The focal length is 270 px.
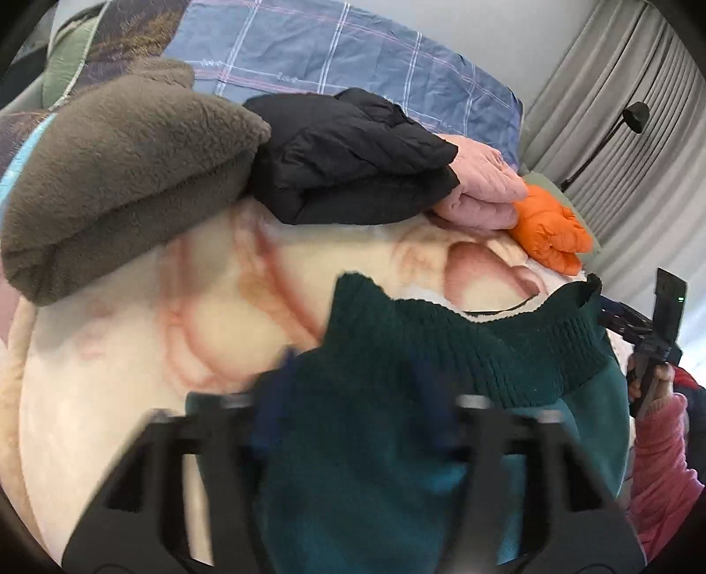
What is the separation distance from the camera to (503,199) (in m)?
0.34

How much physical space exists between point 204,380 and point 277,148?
0.20 metres

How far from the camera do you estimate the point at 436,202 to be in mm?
295

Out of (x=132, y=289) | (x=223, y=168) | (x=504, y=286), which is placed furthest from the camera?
(x=504, y=286)

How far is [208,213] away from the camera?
223 millimetres

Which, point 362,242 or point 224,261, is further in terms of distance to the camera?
point 362,242

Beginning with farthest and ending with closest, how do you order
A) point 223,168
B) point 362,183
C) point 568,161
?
point 568,161
point 362,183
point 223,168

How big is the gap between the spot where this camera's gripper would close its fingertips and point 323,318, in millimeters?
71

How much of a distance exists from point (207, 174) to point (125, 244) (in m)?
0.09

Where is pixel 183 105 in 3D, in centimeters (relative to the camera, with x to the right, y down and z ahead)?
(-10.9, -11.4, 12.1)

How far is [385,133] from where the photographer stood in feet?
0.75

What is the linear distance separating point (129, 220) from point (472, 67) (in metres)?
1.32

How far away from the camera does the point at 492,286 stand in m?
0.29

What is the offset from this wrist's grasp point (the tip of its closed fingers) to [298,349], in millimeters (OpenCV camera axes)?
(-36, 11, 49)

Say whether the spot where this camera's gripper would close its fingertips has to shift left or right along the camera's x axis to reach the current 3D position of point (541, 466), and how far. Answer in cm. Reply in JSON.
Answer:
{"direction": "right", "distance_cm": 5.3}

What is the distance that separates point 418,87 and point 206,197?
95.9cm

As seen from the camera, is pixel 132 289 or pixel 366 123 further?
pixel 366 123

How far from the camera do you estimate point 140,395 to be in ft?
0.41

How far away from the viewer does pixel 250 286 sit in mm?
198

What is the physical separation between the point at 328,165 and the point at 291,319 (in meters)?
0.14

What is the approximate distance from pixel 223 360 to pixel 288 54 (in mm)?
896

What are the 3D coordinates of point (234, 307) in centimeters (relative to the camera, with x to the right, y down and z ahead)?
(-8.5, 1.8, 18.3)

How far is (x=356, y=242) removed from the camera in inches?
9.77

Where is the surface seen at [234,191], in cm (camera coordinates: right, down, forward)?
(-11.1, -8.7, 23.1)

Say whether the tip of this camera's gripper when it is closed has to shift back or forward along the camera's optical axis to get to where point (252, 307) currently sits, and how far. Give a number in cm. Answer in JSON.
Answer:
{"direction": "forward", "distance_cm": 5.7}

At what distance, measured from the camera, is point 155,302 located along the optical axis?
164 mm

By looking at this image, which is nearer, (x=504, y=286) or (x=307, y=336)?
(x=307, y=336)
